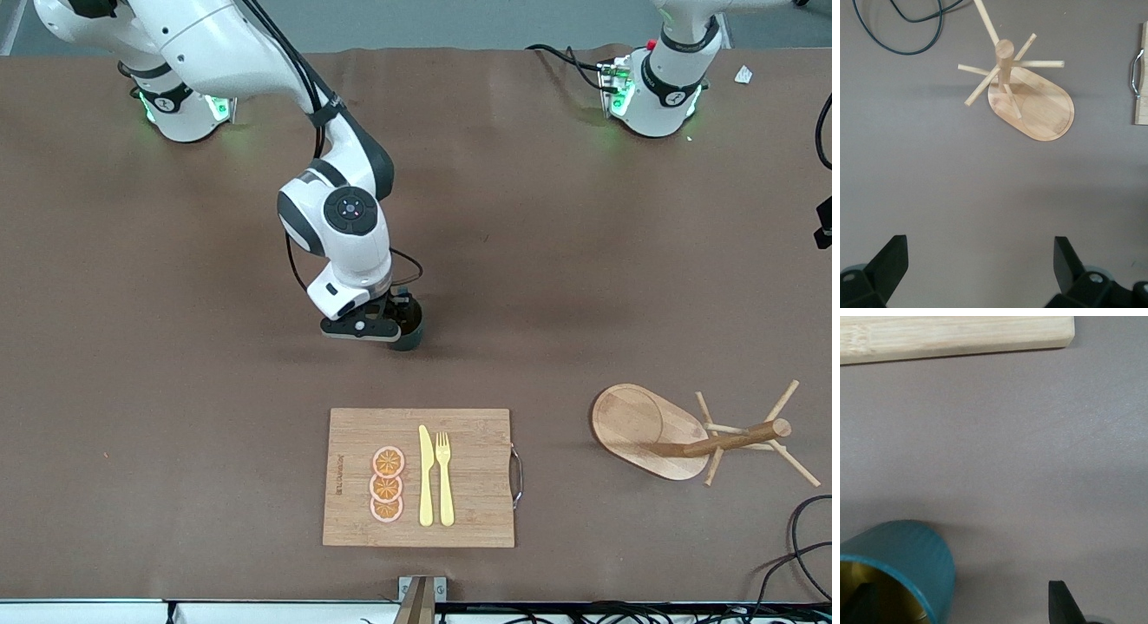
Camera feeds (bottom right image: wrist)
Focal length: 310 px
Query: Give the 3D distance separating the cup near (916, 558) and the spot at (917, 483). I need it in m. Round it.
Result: 0.08
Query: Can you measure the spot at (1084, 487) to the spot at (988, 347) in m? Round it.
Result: 0.12
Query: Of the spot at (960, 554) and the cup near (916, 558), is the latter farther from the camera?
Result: Nope.
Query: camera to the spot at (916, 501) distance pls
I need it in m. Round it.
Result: 0.21
